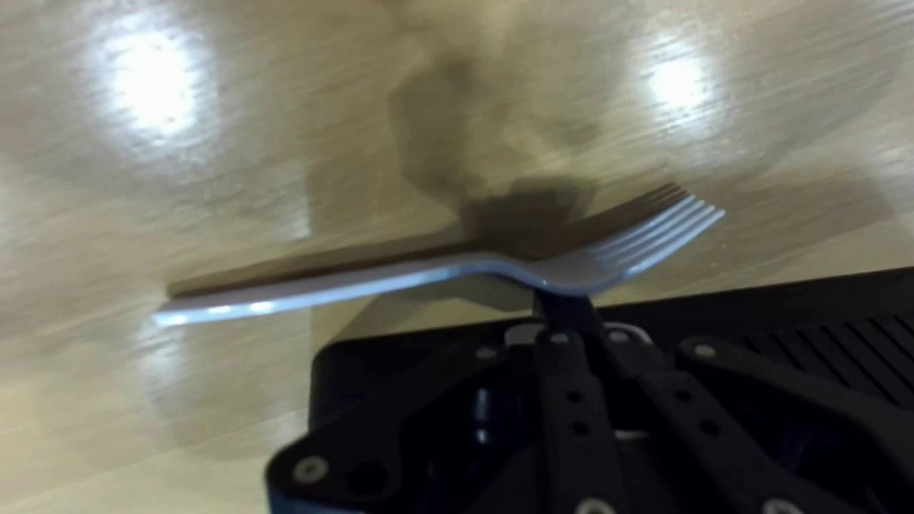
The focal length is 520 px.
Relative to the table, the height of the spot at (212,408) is 0.0 inches.
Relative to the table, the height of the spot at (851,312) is 0.7 inches.
